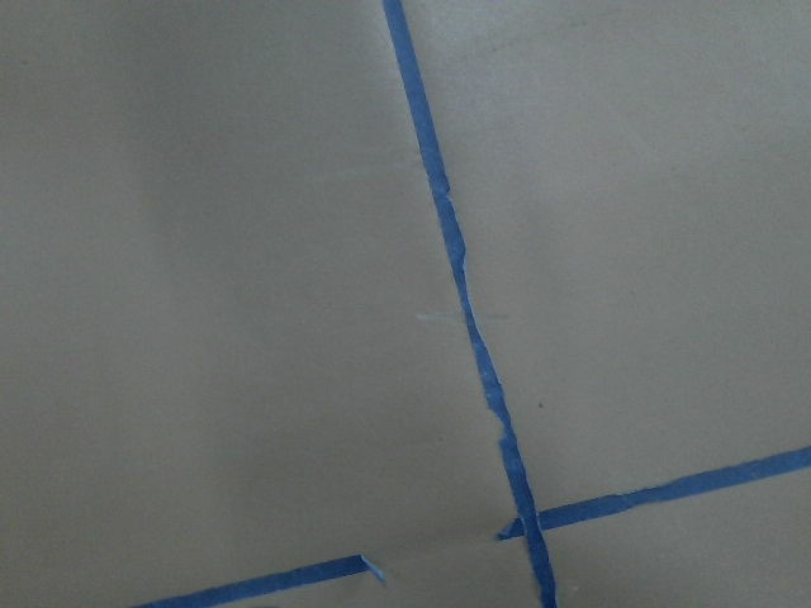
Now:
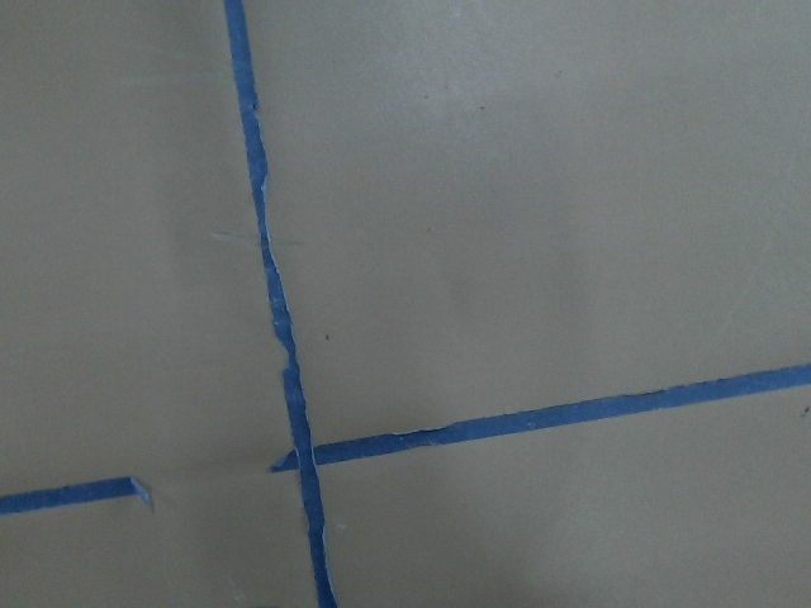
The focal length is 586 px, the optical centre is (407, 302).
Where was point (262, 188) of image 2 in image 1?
[462, 266]
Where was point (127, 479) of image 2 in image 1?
[357, 557]
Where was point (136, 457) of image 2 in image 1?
[364, 535]
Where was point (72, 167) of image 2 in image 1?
[277, 263]
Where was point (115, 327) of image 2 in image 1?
[332, 411]
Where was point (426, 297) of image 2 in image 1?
[635, 357]
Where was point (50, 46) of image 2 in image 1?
[243, 151]
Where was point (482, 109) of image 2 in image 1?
[671, 171]
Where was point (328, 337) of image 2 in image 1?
[541, 405]
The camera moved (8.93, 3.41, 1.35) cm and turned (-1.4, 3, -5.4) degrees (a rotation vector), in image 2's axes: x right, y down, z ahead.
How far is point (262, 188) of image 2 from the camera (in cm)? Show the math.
Match in image 1: (462, 266)
Lens distortion: small
Without the rotation = (462, 266) rotated by (1.4, -3, 5.4) degrees = (435, 256)
Parallax in x = 435 - 262 = 173 px
Pixels from centre = 435 - 407 = 28 px
Depth = (focal length * move right - pixels from centre * move ahead) / parallax = (586 * 8.93 - 28 * 1.35) / 173 = (5232.98 - 37.8) / 173 = 5195.18 / 173 = 30.0 cm
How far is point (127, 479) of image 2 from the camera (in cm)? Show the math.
Match in image 1: (357, 557)
Lens distortion: small
Without the rotation = (357, 557) rotated by (1.4, -3, 5.4) degrees = (304, 535)
Parallax in x = 304 - 127 = 177 px
Pixels from centre = 304 - 407 = -103 px
Depth = (focal length * move right - pixels from centre * move ahead) / parallax = (586 * 8.93 - (-103) * 1.35) / 177 = (5232.98 - (-139.05)) / 177 = 5372.03 / 177 = 30.4 cm
